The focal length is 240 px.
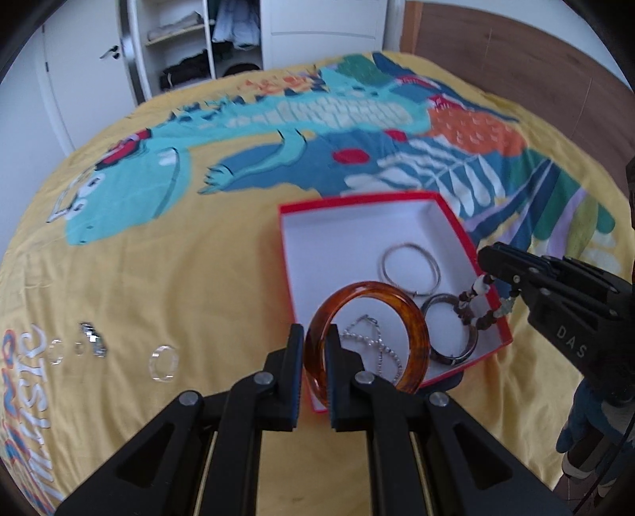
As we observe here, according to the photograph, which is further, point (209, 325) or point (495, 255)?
point (209, 325)

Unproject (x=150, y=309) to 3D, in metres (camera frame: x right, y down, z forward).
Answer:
(-0.180, 0.045, 0.222)

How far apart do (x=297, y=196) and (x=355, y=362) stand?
25.4cm

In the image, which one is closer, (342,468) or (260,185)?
(342,468)

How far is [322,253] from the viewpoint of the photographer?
26.0 cm

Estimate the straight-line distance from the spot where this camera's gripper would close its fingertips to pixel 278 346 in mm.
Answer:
91

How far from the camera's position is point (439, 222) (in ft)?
0.90

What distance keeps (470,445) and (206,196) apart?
1.202 ft

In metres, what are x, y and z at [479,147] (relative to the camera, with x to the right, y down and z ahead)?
(0.341, -0.248, 0.374)

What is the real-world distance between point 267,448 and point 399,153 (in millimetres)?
455

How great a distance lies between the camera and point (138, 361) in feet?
0.63

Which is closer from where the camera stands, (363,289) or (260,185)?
(363,289)

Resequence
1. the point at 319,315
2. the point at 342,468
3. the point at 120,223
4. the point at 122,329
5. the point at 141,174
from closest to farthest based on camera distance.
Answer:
1. the point at 319,315
2. the point at 342,468
3. the point at 122,329
4. the point at 120,223
5. the point at 141,174

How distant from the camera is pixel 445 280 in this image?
0.25m

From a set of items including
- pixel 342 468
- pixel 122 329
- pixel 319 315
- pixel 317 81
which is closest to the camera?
pixel 319 315

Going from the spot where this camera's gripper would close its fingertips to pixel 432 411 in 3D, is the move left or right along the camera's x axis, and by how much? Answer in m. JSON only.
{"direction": "right", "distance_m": 0.035}

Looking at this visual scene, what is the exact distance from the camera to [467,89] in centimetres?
49.6

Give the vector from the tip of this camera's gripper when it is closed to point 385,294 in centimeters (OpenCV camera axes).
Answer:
(4.0, -2.0, 0.2)

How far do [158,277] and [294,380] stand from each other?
24.0 centimetres

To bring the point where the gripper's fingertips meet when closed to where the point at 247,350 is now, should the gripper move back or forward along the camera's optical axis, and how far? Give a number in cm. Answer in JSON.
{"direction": "forward", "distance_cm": 7.4}

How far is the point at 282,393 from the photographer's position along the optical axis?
72 millimetres

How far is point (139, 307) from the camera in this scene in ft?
0.73

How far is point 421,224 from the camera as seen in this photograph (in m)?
0.29

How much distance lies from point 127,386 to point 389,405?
10.19 inches

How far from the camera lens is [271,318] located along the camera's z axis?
0.22 metres

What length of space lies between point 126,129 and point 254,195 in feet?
2.33

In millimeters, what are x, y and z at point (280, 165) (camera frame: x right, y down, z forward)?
(-53, -157, 349)
